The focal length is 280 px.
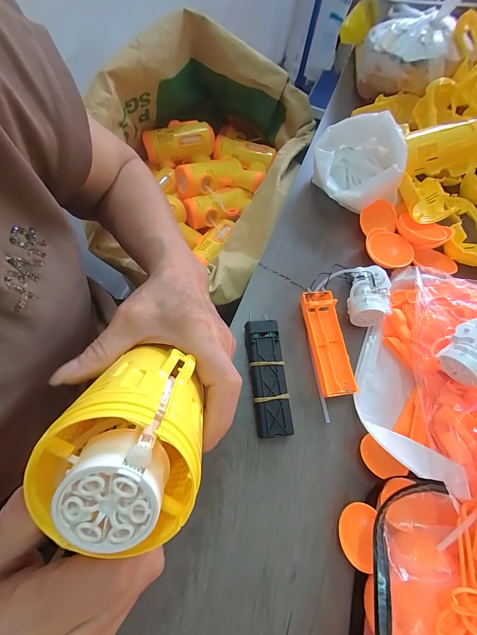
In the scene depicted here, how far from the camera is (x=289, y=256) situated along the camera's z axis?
0.343m

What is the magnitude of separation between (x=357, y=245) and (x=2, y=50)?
358 millimetres

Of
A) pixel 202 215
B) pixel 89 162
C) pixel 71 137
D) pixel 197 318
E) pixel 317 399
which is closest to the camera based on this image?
pixel 197 318

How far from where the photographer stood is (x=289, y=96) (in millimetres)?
518

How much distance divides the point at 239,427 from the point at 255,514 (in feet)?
0.233

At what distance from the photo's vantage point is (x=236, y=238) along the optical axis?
1.409 feet

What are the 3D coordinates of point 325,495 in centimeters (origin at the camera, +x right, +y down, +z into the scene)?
(7.7, 15.8, 24.4)

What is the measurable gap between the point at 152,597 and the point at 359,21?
827 millimetres

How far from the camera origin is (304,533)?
231 mm

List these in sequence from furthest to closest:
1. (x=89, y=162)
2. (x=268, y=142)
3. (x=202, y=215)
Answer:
1. (x=268, y=142)
2. (x=202, y=215)
3. (x=89, y=162)

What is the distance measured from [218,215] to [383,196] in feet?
0.926

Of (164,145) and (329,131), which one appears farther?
(164,145)

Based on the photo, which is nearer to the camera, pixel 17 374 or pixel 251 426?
pixel 17 374

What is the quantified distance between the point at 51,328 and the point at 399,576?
0.290 metres

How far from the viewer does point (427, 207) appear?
0.376 m

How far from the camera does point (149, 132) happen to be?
524 millimetres

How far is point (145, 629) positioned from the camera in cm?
20.2

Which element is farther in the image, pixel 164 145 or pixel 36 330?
pixel 164 145

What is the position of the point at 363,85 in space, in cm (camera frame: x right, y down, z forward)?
(20.8, -38.8, 46.1)

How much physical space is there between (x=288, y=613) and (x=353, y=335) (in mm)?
250

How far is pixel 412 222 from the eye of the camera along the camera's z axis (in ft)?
1.186

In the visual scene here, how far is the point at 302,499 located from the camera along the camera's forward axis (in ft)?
0.791

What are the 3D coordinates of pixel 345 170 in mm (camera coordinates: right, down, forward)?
(148, -203, 380)
